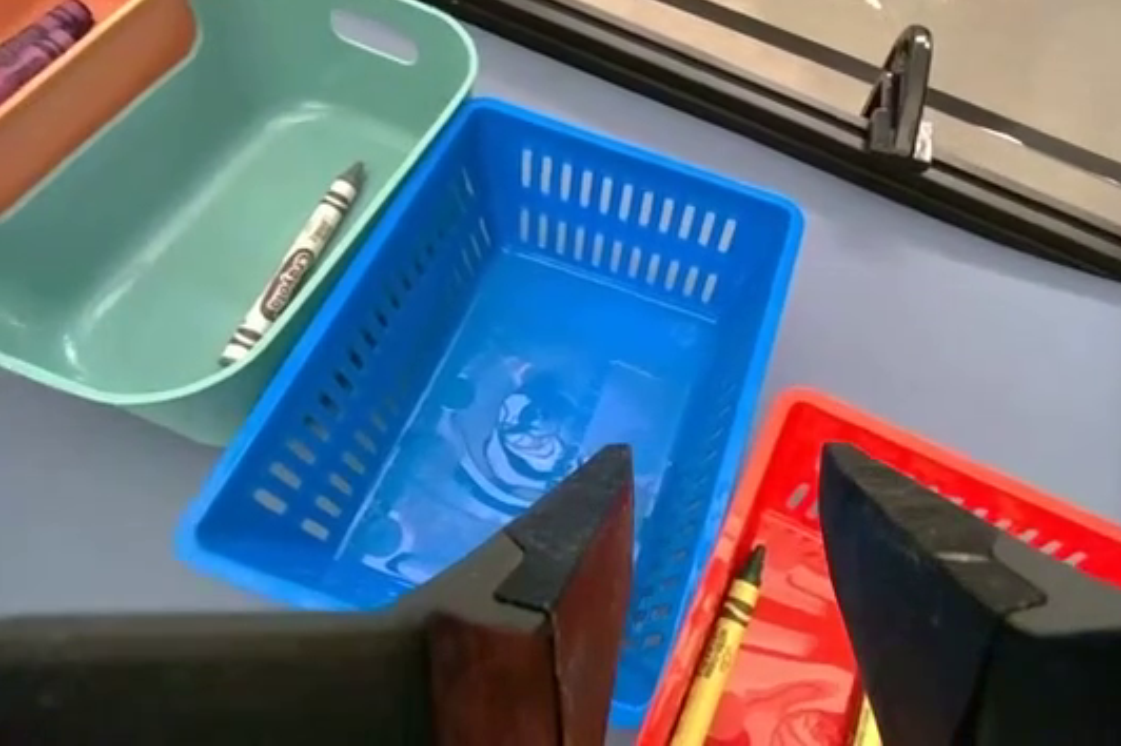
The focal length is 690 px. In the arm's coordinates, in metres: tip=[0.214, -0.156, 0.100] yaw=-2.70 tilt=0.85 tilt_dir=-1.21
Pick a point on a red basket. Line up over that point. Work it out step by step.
Red basket: at (791, 696)
Going straight down, the gripper lands at: (689, 558)
Offset right in the picture ≈ 0.036 m
Offset up in the picture ≈ -0.026 m
Picture right, in the arm's axes = (cos(yaw), sin(yaw)) = (cos(-2.70), sin(-2.70)) = (-0.904, -0.427)
Picture up, in the arm's axes = (-sin(yaw), cos(yaw)) = (0.427, -0.904)
Move = offset right × picture right + offset up × picture up = 0.036 × (-0.904, -0.427) + (-0.026) × (0.427, -0.904) = (-0.044, 0.008) m
Goal = tip + move = (0.214, -0.156) + (-0.044, 0.008) = (0.170, -0.148) m
Distance to move = √((-0.044)² + 0.008²) = 0.045 m
Lined up already (within 0.02 m)? 0.045 ≥ 0.02, so no
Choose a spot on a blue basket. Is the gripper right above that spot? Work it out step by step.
Blue basket: at (544, 327)
Going straight down, the gripper lands at: (689, 558)
Offset right in the picture ≈ -0.044 m
Offset up in the picture ≈ 0.091 m
Picture right, in the arm's axes = (cos(yaw), sin(yaw)) = (cos(-2.70), sin(-2.70)) = (-0.904, -0.427)
Picture up, in the arm's axes = (-sin(yaw), cos(yaw)) = (0.427, -0.904)
Move = offset right × picture right + offset up × picture up = -0.044 × (-0.904, -0.427) + 0.091 × (0.427, -0.904) = (0.079, -0.063) m
Goal = tip + move = (0.214, -0.156) + (0.079, -0.063) = (0.293, -0.219) m
Distance to move = √(0.079² + (-0.063)²) = 0.101 m
Lined up (within 0.02 m)? 0.101 ≥ 0.02, so no
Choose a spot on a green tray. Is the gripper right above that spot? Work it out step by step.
Green tray: at (319, 83)
Going straight down, the gripper lands at: (689, 558)
Offset right in the picture ≈ -0.136 m
Offset up in the picture ≈ 0.182 m
Picture right, in the arm's axes = (cos(yaw), sin(yaw)) = (cos(-2.70), sin(-2.70)) = (-0.904, -0.427)
Picture up, in the arm's axes = (-sin(yaw), cos(yaw)) = (0.427, -0.904)
Move = offset right × picture right + offset up × picture up = -0.136 × (-0.904, -0.427) + 0.182 × (0.427, -0.904) = (0.201, -0.106) m
Goal = tip + move = (0.214, -0.156) + (0.201, -0.106) = (0.415, -0.262) m
Distance to move = √(0.201² + (-0.106)²) = 0.227 m
Lined up (within 0.02 m)? 0.227 ≥ 0.02, so no
